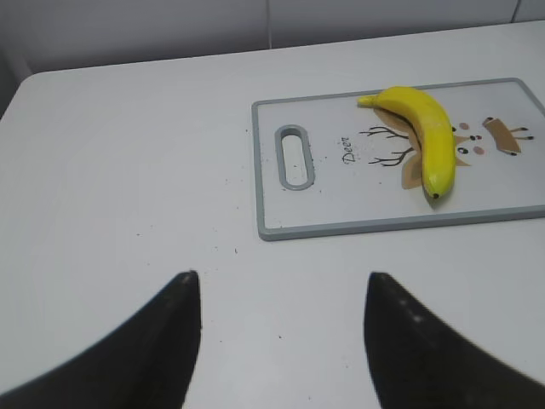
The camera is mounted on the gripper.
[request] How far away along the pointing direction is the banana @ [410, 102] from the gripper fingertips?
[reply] 40.5 cm.
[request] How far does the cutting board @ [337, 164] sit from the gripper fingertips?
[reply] 37.3 cm.
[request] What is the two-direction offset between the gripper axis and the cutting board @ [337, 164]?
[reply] 6.9 cm to the right, 6.8 cm down.
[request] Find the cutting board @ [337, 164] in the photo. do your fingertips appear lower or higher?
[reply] Lower.
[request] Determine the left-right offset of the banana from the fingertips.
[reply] 15.7 cm to the right.
